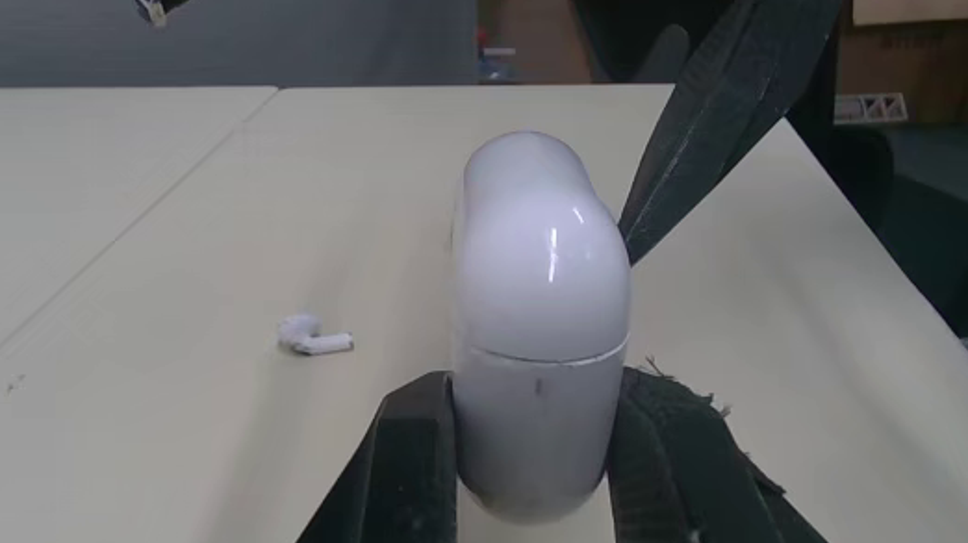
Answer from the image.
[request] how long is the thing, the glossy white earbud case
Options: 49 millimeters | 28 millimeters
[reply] 49 millimeters
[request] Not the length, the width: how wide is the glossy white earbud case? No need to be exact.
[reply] 19 millimeters.
